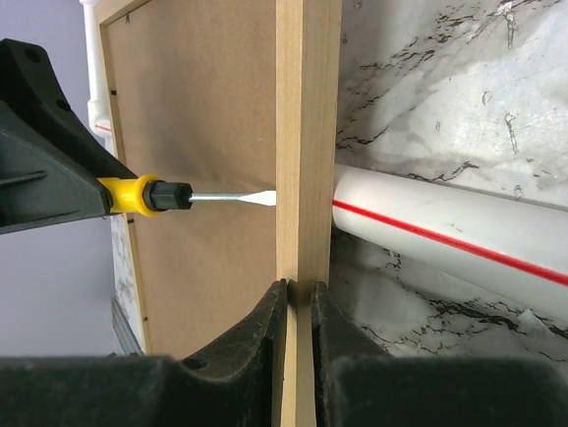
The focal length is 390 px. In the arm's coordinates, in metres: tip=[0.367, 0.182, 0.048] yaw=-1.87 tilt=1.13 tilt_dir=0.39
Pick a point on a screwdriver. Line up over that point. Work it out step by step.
Screwdriver: at (147, 196)
Where the gripper would land: (302, 289)
Error right in the image ~ -0.066 m
Error up in the image ~ 0.037 m
Image right, in the arm's axes = (cos(yaw), sin(yaw)) = (cos(-1.87), sin(-1.87)) = (-0.295, -0.956)
Image up, in the arm's axes = (-sin(yaw), cos(yaw)) = (0.956, -0.295)
Move = error right * image right + error up * image up = -0.066 * (-0.295, -0.956) + 0.037 * (0.956, -0.295) = (0.055, 0.052) m
New position = tip + move = (0.367, 0.182) + (0.055, 0.052) = (0.422, 0.234) m
Length of the move = sqrt(0.055**2 + 0.052**2) = 0.076 m
Lined up already (within 0.02 m)? 0.076 >= 0.02, so no
